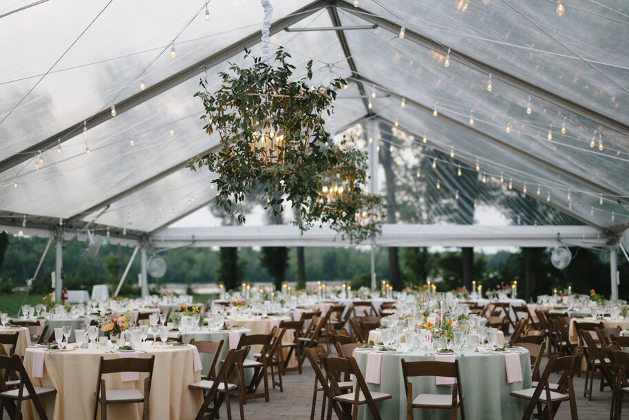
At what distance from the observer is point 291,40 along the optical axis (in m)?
10.3

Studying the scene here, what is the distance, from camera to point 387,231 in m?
17.2

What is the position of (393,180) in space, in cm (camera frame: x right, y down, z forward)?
(220, -84, 1777)

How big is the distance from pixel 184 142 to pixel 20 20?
231 inches

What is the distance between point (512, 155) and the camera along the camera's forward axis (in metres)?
13.2

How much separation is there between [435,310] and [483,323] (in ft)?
2.63

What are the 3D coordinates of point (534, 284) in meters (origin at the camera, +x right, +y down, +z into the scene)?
(6.83, 2.32, 19.74)

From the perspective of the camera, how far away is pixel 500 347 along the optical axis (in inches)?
219

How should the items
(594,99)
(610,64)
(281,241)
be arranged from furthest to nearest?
(281,241) > (594,99) > (610,64)

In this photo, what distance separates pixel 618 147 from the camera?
9.39 meters

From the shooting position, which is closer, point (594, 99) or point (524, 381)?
point (524, 381)

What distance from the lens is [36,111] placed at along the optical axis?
27.1ft

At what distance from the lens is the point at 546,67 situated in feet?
26.2

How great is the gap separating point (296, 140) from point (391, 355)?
197 cm

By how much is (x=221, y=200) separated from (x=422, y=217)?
12.1 metres

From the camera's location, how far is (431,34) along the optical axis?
892 cm

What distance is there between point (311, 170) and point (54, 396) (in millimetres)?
2920

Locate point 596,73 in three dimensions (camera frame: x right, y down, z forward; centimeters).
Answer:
(325, -157, 733)

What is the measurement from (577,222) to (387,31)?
973cm

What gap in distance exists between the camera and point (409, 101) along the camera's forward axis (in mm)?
12729

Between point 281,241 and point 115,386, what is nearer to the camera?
point 115,386

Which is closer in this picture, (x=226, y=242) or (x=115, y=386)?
(x=115, y=386)

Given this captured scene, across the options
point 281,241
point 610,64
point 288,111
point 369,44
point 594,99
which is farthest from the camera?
point 281,241
